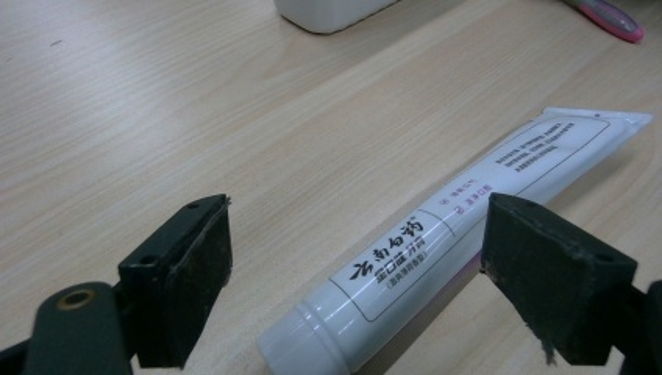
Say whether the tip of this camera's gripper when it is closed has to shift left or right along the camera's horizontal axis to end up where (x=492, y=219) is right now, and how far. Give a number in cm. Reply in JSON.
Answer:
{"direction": "right", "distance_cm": 3.4}

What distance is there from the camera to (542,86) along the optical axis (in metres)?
0.210

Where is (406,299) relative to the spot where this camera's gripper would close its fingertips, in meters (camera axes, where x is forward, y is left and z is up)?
(0.001, -0.016, -0.030)

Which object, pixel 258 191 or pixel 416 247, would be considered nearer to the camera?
pixel 416 247

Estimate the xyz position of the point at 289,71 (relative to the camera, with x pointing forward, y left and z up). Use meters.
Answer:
(0.226, 0.028, 0.078)

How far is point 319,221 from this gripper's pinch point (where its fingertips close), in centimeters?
4.7

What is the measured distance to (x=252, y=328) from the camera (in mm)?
130

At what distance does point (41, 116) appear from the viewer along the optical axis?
0.674ft

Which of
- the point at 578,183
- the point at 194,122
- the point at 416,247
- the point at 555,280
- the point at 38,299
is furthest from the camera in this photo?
the point at 194,122

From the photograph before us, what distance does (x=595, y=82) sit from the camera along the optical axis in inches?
8.34

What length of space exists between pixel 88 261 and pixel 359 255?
0.120 metres

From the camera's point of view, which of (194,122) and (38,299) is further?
(194,122)

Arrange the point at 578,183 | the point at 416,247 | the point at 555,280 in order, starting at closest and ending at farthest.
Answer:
the point at 555,280, the point at 416,247, the point at 578,183

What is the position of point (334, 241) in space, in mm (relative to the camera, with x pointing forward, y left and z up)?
(151, -2, -24)

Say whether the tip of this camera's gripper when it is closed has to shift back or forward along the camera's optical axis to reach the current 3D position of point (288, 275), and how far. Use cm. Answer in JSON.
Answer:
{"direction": "forward", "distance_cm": 2.8}

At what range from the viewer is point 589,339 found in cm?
6.5

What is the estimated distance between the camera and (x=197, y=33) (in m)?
0.257

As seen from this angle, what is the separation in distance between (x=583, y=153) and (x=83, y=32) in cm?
34.4

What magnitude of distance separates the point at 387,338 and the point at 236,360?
56 mm

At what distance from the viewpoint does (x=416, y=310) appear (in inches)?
4.66

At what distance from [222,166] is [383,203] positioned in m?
0.086

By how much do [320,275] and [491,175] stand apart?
82 millimetres

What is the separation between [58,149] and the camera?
189 millimetres

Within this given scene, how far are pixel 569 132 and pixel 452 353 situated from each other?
4.52 inches

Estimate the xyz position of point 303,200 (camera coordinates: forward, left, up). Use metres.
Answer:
(0.164, 0.013, -0.006)

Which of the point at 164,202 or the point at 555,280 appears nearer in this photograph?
the point at 555,280

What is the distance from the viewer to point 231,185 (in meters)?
0.171
